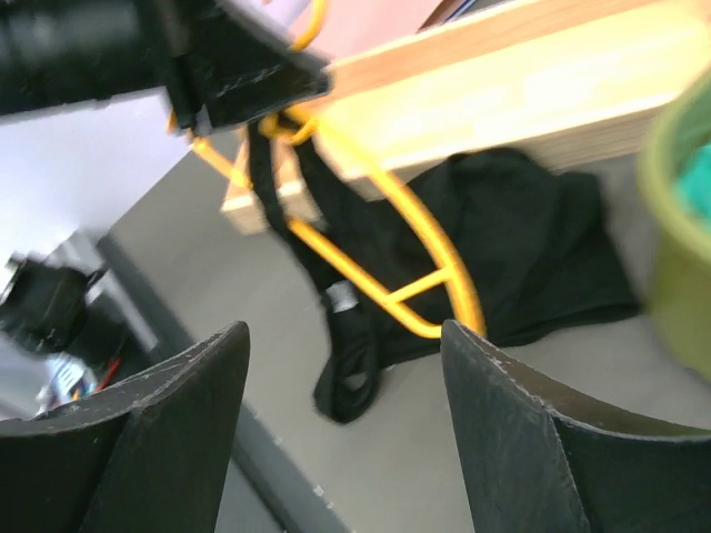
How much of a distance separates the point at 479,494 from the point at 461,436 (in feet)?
0.06

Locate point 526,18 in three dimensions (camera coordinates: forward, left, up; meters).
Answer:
(0.523, -0.207, 0.306)

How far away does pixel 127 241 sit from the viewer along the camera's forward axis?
667mm

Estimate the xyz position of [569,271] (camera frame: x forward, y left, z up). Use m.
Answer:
(0.350, -0.173, -0.001)

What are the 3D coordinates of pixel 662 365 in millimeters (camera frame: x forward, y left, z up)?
(309, -221, -69)

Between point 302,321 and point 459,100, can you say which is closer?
point 302,321

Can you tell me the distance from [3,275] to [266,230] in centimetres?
26.9

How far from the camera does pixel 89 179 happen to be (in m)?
0.72

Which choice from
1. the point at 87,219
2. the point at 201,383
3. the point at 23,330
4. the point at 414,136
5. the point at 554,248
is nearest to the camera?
the point at 201,383

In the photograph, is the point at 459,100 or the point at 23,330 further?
the point at 459,100

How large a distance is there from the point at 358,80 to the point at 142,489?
0.62m

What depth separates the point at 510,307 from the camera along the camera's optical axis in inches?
13.12

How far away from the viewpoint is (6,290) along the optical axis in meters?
0.41

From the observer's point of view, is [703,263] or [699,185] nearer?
[703,263]

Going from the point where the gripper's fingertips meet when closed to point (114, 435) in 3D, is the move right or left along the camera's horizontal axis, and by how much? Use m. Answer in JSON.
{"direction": "left", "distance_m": 0.032}

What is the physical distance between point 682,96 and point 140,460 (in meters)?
0.28

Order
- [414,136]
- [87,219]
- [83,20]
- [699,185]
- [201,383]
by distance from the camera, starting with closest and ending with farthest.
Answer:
1. [201,383]
2. [83,20]
3. [699,185]
4. [414,136]
5. [87,219]

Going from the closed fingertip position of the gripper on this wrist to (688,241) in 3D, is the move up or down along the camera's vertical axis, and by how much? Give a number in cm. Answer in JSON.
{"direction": "up", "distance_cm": 3.2}

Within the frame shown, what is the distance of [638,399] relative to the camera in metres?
0.30

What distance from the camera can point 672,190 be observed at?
0.654ft

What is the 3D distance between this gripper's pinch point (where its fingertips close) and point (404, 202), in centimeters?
11.4

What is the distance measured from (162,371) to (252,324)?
1.278ft

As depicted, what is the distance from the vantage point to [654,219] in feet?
1.20

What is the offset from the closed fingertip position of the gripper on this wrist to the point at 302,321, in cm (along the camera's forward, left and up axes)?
(30.5, 5.1, -3.3)

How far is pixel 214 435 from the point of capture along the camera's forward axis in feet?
0.36

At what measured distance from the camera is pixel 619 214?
1.249ft
